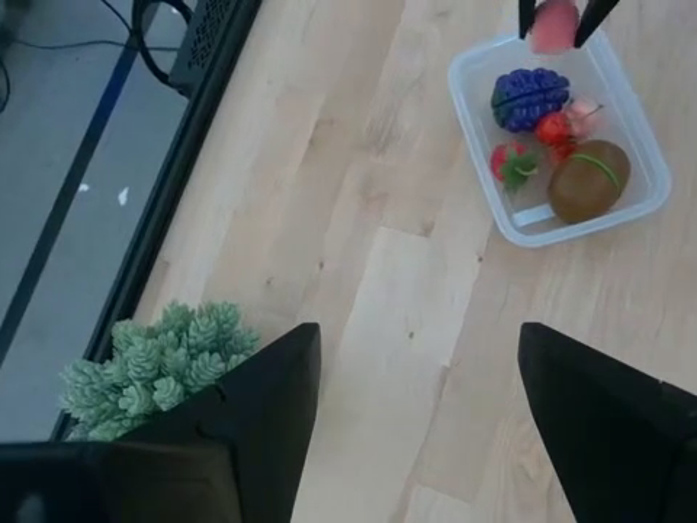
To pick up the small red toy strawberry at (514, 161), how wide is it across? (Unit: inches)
1.4 in
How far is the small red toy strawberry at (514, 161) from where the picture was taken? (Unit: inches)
14.6 in
